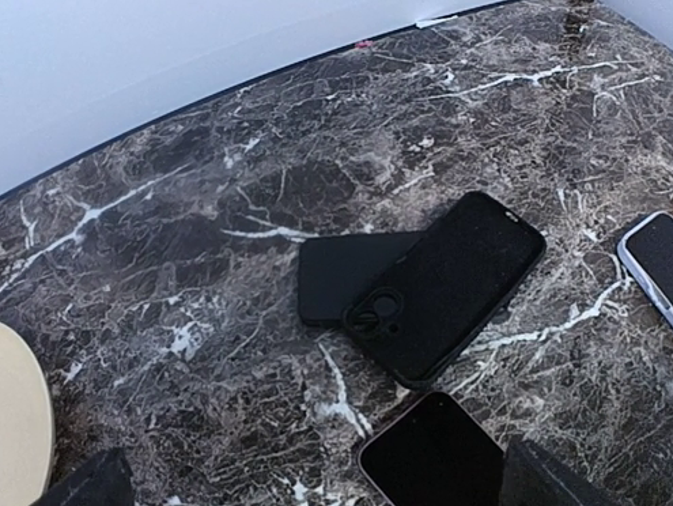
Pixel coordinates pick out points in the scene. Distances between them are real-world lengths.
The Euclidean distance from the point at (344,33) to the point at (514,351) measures 16 inches.
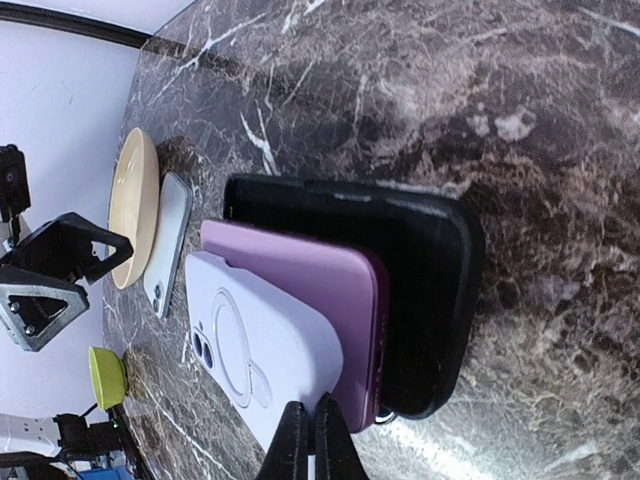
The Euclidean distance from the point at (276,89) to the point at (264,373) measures 7 inches.
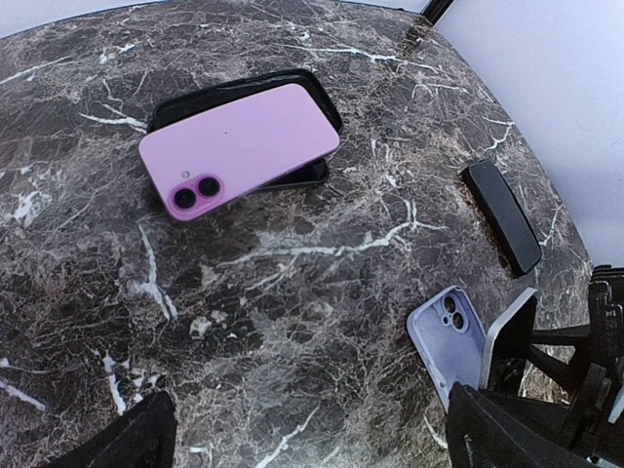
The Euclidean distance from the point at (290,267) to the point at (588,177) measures 24 inches.
